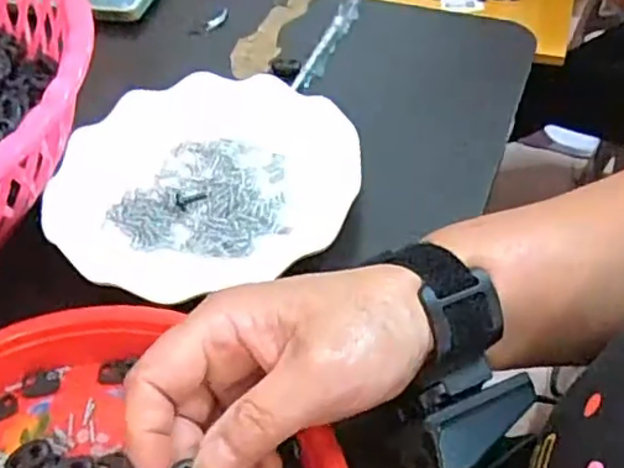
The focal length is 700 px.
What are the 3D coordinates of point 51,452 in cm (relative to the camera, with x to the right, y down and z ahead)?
(-12.0, 10.1, 32.3)

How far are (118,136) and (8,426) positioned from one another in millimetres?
196

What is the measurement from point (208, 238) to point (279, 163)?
75mm

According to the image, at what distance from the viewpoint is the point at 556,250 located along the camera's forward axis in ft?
0.995

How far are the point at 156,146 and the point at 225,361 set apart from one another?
0.769ft

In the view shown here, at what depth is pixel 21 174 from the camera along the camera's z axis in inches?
14.03

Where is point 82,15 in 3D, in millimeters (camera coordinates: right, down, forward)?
(-126, -120, 385)

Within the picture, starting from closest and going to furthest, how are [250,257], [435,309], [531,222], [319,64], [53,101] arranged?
[435,309]
[531,222]
[53,101]
[250,257]
[319,64]

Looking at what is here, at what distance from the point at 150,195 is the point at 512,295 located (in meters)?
0.237

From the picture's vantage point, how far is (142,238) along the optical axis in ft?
1.354

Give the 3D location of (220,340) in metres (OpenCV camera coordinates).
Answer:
(-0.034, 0.040, 0.261)

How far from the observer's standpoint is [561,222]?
1.061 feet

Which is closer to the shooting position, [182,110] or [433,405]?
[433,405]

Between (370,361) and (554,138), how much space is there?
50.28 inches

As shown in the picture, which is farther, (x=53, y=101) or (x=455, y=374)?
(x=53, y=101)

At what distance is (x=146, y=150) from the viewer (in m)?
0.459

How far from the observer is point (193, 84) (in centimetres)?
48.0

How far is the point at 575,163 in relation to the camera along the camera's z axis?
138.5cm

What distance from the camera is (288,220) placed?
416mm

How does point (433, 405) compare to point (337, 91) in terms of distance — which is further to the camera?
point (337, 91)

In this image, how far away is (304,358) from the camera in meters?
0.248

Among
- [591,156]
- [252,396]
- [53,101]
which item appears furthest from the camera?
[591,156]

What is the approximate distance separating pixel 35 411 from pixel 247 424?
0.506ft
